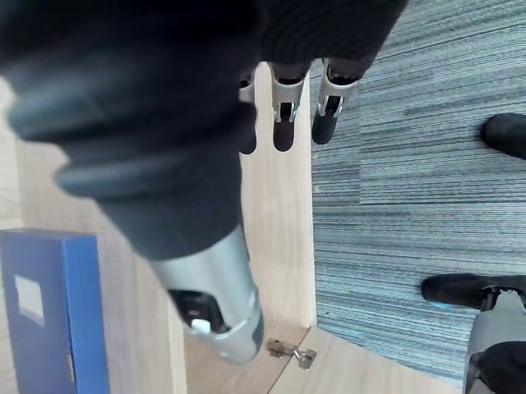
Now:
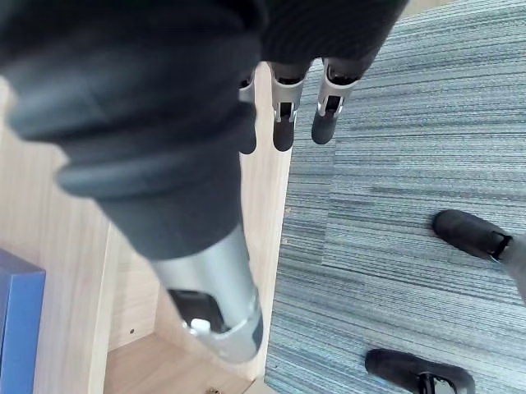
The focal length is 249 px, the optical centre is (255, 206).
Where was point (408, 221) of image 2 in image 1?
[452, 137]
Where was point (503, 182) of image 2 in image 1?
out of view
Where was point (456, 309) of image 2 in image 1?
[515, 218]
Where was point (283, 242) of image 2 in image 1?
[315, 191]
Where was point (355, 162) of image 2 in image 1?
[383, 86]
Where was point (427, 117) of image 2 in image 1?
[458, 19]
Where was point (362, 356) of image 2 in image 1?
[418, 286]
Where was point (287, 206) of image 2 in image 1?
[313, 152]
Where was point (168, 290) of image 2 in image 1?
on the gripper
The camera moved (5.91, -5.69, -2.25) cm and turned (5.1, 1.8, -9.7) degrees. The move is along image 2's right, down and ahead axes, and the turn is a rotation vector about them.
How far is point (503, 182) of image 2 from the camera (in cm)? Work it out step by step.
Same point in image 1: out of view, so can't triangulate
Depth ~ 45.9 cm
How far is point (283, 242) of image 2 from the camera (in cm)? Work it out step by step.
Same point in image 1: (315, 191)
Lens distortion: small
Without the rotation = (315, 191) rotated by (-5.1, -1.8, 9.7) degrees = (307, 223)
Parallax in x = 307 - 283 = 24 px
Pixels from centre = 307 - 255 = 52 px
Depth = (focal length * move right - pixels from centre * move ahead) / parallax = (249 * 5.91 - 52 * (-2.25)) / 24 = (1471.59 - (-117)) / 24 = 1588.59 / 24 = 66.2 cm
